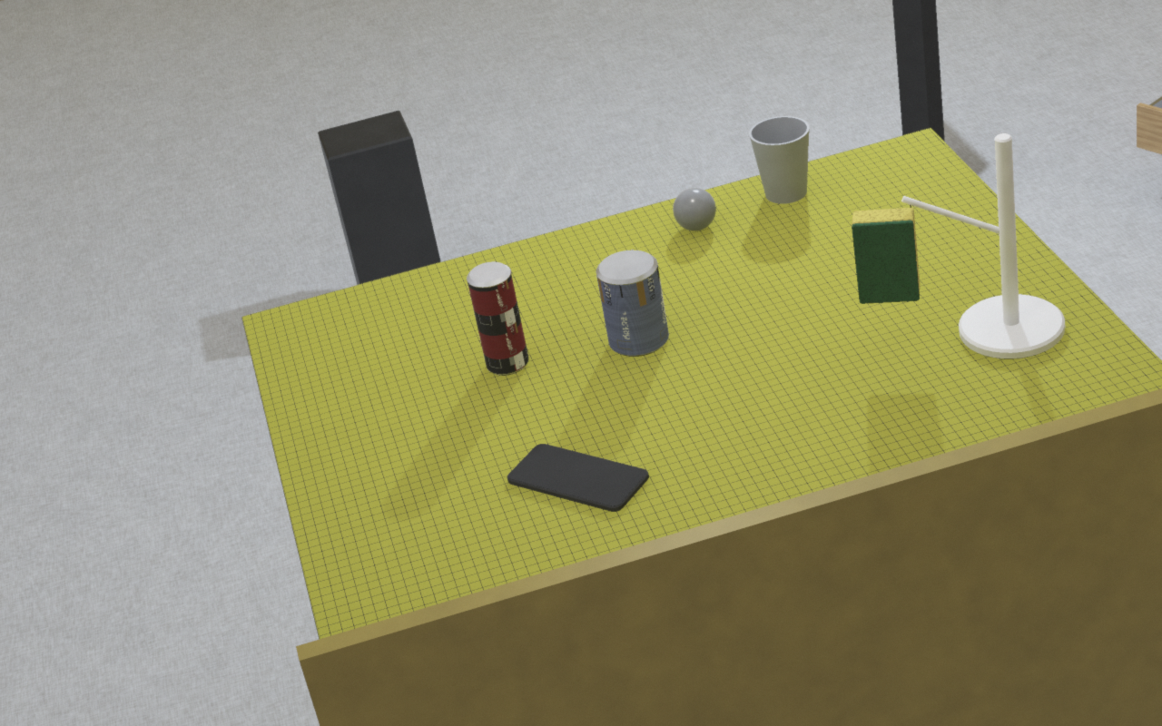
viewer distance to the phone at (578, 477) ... 2.2 metres
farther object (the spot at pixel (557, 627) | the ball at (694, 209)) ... The ball at (694, 209)
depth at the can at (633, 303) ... 2.3 metres
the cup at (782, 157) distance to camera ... 2.6 metres
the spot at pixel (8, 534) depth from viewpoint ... 3.6 metres
